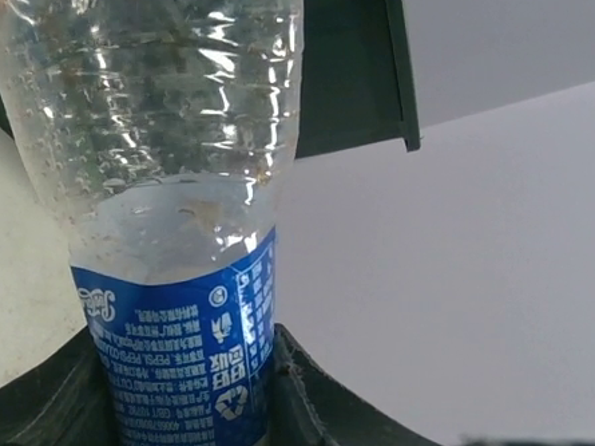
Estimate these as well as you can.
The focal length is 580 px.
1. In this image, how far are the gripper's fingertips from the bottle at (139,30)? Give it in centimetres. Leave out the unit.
8.0
